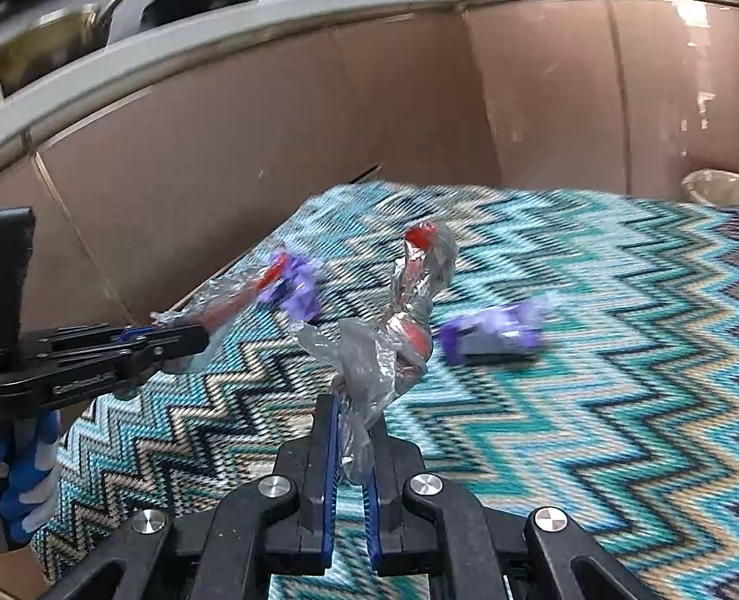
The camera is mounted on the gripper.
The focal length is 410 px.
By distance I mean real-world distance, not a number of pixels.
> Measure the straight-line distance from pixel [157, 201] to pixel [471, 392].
I get 18.6 inches.
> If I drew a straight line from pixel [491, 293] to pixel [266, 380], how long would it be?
approx 7.5 inches
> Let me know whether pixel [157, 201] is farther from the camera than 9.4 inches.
yep
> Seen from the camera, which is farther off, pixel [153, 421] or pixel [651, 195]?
pixel [651, 195]
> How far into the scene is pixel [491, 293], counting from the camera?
That's 12.3 inches.
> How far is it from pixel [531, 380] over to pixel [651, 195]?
Estimated: 44.3 inches.
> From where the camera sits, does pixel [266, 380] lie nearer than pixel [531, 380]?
nope
